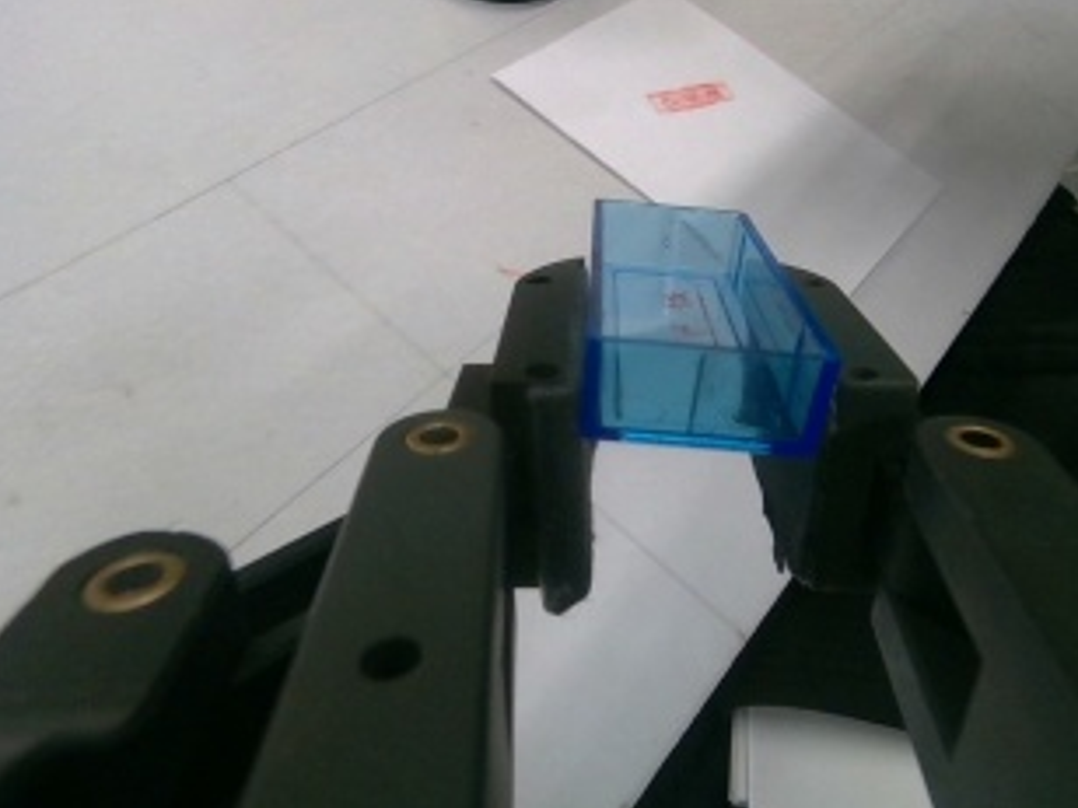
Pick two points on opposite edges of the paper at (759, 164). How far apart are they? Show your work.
True size: about 14.6 cm
Edge pixels: (577, 32), (883, 255)
Apparent size = sqrt((883 - 577)^2 + (255 - 32)^2) = 379 px
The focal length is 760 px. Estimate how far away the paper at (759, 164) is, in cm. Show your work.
Distance = focal length * true size / apparent size = 760 * 14.6 / 379 = 29.3 cm
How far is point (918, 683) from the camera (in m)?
0.079
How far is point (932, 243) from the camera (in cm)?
28.5
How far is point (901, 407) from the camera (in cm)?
8.9
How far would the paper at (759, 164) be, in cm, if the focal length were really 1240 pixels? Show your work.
Distance = focal length * true size / apparent size = 1240 * 14.6 / 379 = 47.8 cm
